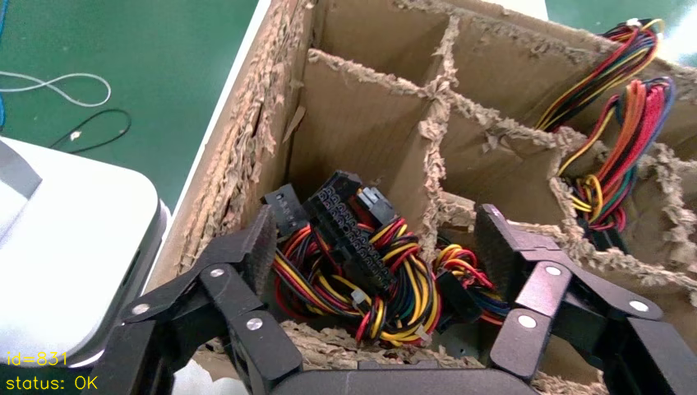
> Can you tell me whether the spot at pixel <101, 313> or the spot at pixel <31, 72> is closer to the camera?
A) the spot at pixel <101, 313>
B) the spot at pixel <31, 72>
A) the spot at pixel <101, 313>
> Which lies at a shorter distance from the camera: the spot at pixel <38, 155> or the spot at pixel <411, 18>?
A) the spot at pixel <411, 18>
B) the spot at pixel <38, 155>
A) the spot at pixel <411, 18>
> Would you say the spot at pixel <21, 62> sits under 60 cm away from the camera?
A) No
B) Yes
A) No
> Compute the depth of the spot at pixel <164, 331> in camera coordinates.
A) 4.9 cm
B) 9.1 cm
B) 9.1 cm
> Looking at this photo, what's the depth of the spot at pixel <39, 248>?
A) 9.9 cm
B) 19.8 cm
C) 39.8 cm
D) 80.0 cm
D) 80.0 cm
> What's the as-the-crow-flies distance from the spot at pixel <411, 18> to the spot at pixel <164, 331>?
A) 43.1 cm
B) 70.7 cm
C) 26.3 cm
C) 26.3 cm
